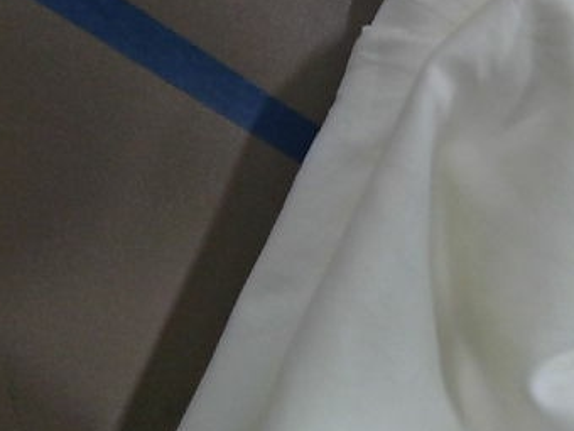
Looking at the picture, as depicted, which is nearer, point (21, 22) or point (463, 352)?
point (21, 22)

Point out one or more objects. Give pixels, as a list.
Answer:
- shirt (514,347)

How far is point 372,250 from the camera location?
16.9 centimetres

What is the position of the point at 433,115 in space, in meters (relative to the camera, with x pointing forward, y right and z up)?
(0.170, 0.032, 0.022)

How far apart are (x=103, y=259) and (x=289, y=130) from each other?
4.8 cm

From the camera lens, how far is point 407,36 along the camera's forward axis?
0.592ft

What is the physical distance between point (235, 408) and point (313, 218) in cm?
4.3

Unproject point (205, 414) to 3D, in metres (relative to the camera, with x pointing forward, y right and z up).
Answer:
(0.167, -0.017, -0.041)

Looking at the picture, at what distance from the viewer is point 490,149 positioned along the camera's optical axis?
0.558 ft

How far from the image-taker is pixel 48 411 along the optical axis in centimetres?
16.0

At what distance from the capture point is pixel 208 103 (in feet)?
0.557

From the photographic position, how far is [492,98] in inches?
6.72

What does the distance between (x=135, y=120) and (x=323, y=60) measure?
45 millimetres

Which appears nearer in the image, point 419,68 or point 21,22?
point 21,22

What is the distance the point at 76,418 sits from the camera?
0.162 meters

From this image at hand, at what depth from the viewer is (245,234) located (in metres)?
0.174

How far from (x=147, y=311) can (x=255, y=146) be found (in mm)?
42
